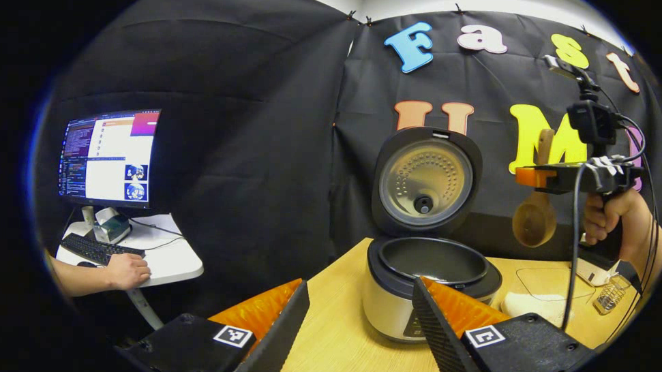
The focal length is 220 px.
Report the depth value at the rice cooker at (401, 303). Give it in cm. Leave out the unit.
22.0
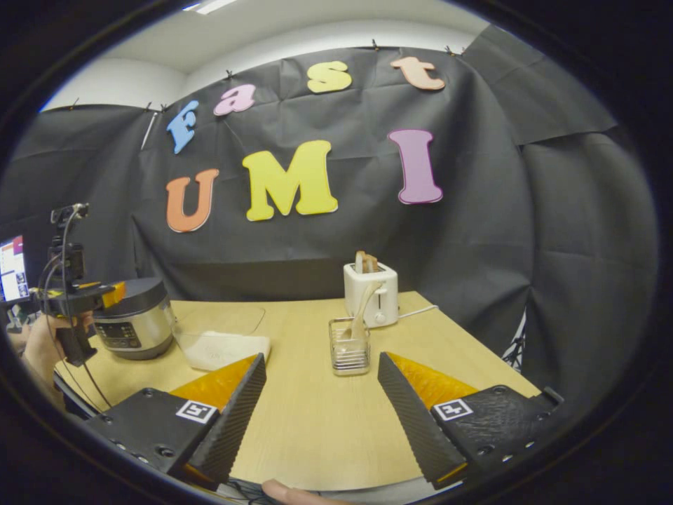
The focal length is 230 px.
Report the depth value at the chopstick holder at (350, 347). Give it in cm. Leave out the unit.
38.0
